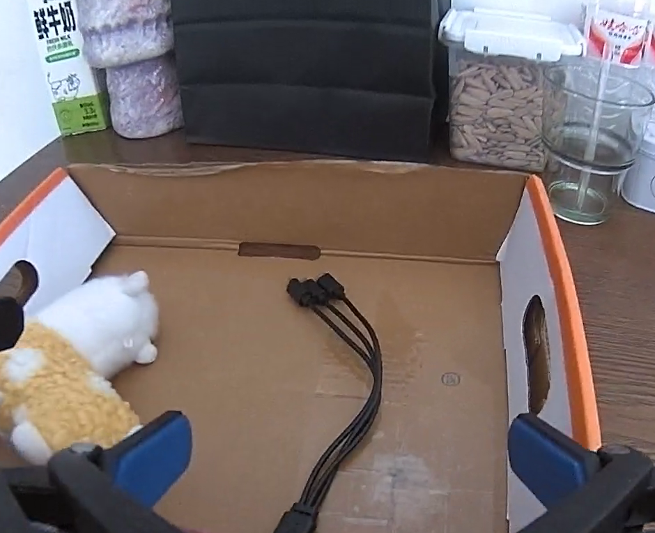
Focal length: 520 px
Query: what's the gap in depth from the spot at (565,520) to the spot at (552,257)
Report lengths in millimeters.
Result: About 168 millimeters
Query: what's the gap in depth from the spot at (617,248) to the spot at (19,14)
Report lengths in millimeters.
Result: About 280 millimeters
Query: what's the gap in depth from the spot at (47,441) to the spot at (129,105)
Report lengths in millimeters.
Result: About 344 millimeters
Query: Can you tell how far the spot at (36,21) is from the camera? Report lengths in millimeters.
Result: About 502 millimeters
